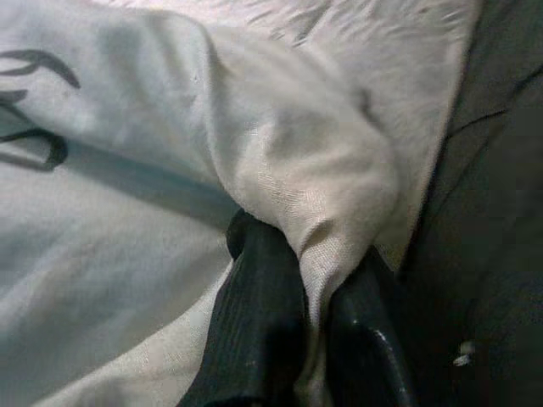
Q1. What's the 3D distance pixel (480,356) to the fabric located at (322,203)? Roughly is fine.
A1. I'd say 20 centimetres.

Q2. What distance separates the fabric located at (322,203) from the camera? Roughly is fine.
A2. It's about 7 centimetres away.

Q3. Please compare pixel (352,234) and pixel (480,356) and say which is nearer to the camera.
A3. Pixel (352,234), it seems.

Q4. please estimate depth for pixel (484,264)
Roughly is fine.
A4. Depth: 25 centimetres.

